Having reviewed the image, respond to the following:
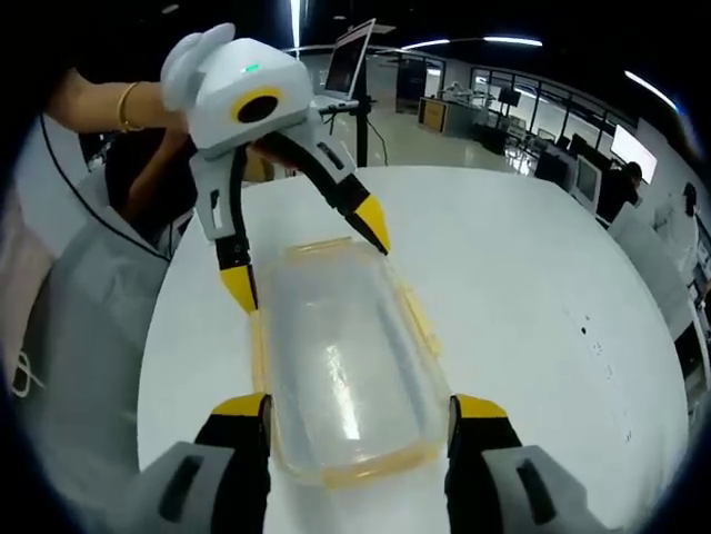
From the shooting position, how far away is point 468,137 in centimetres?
355.8

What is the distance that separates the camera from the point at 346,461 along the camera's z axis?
0.409 feet

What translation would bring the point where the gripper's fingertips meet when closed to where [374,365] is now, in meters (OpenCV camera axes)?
(0.002, 0.009, 0.047)

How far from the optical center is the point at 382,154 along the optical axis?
252.3cm

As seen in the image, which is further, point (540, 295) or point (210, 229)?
point (540, 295)

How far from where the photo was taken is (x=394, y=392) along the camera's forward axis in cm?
16.0

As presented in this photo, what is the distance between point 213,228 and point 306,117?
102mm

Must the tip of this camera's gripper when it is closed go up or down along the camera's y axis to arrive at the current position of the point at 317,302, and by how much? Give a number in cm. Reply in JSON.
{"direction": "up", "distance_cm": 3.8}

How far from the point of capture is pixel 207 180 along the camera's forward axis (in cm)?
12.7

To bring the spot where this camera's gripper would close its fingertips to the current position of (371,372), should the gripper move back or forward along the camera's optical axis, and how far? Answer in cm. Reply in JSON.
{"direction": "forward", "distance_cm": 4.4}

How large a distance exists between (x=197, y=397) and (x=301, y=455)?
12.9cm

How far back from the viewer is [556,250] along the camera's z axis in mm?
328

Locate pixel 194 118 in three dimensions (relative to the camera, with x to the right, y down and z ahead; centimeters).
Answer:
(-8.9, -9.0, 8.0)

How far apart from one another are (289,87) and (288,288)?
0.172 m

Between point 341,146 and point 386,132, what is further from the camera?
point 386,132

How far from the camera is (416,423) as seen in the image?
14.2 cm

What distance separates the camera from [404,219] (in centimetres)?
35.5

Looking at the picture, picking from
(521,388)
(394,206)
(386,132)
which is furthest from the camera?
(386,132)

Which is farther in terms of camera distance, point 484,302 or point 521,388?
point 484,302

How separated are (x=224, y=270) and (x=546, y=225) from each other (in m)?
0.582

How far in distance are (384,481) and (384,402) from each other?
0.073 meters

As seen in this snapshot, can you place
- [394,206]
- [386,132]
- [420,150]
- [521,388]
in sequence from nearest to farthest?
1. [521,388]
2. [394,206]
3. [420,150]
4. [386,132]

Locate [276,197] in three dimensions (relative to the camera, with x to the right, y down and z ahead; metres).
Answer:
(-0.157, -0.164, 0.406)

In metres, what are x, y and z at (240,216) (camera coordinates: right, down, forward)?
(-0.085, -0.048, 0.149)

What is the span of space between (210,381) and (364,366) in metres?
0.157

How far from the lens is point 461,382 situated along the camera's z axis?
191 millimetres

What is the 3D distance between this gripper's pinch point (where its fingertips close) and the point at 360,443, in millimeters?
56
